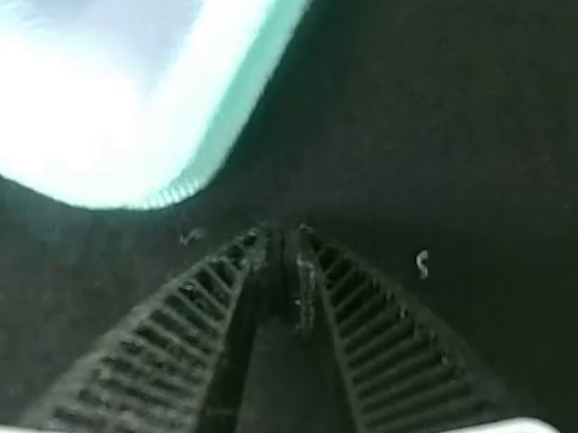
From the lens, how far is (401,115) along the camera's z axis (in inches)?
5.19

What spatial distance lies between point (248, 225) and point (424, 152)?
0.132 ft

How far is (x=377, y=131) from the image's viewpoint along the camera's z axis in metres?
0.13

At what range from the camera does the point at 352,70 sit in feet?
0.44

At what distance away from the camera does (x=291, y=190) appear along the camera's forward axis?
13.6cm

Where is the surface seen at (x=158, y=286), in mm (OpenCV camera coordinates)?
(-27, 14, 137)

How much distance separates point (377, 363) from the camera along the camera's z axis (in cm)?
9.7

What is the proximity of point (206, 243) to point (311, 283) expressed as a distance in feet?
0.10

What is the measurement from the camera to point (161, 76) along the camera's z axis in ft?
0.45

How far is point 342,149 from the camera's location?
134 millimetres

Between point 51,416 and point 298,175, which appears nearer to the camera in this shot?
point 51,416

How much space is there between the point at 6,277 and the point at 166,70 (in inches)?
2.22

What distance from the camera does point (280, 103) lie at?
0.14 metres

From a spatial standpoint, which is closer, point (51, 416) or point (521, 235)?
point (51, 416)

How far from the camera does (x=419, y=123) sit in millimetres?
132

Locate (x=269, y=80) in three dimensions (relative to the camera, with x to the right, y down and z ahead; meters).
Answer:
(-0.004, -0.029, 0.135)

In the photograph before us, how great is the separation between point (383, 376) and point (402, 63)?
2.64 inches

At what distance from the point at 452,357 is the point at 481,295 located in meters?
0.04

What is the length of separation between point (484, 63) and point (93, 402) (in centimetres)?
9.6

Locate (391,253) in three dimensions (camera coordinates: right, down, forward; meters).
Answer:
(0.021, 0.008, 0.133)
